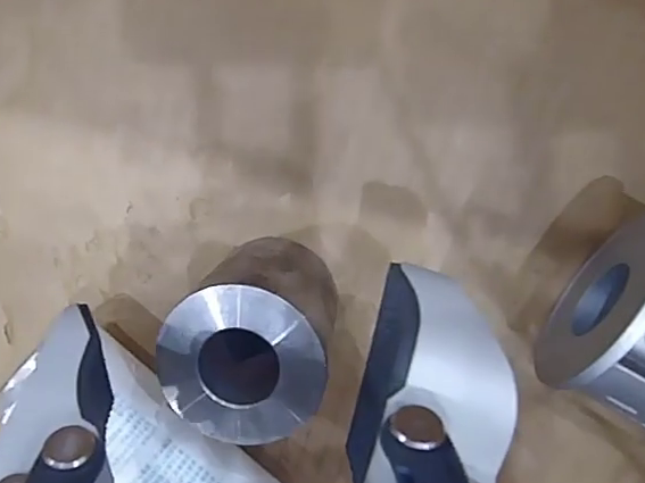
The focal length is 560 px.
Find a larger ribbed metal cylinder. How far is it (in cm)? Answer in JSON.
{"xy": [246, 346], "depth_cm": 12.8}
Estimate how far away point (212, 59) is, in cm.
15.1
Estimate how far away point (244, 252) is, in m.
0.154
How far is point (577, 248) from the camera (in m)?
0.147
